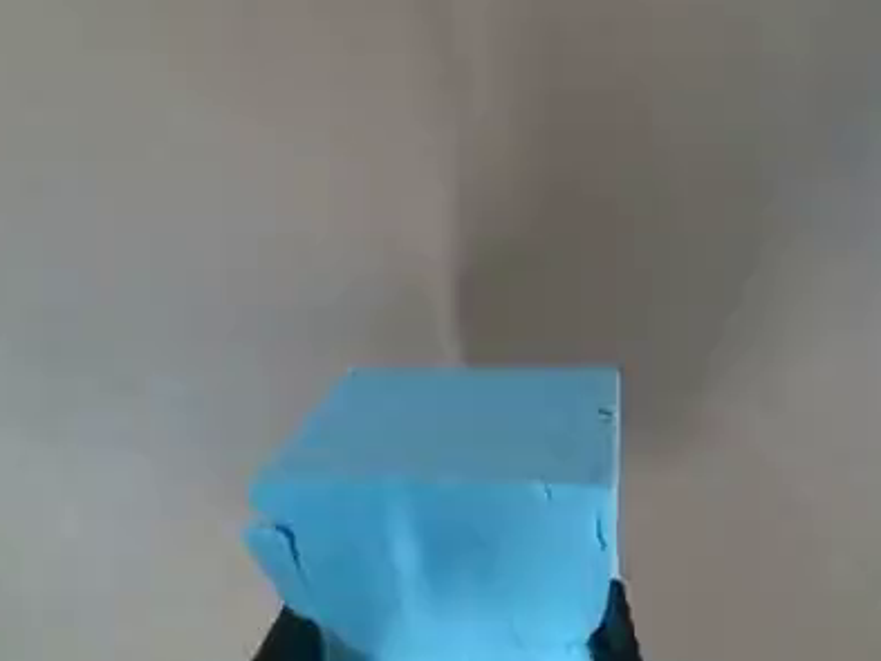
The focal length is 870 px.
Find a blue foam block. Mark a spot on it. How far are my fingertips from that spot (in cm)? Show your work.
Where the fingertips would meet: at (464, 612), depth ≈ 15.6 cm
Blue foam block: at (436, 518), depth ≈ 12.5 cm
Ahead = object depth − fingertip depth = 12.5 − 15.6 = -3.1 cm
Right of the fingertips ≈ -0.2 cm
Down from the fingertips ≈ -2.4 cm
Distance = √(ahead² + right² + down²) = √((-3.1)² + (-0.2)² + (-2.4)²) = 3.9 cm
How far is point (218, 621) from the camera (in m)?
0.25
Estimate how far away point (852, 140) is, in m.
0.23
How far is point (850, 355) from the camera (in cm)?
24.4
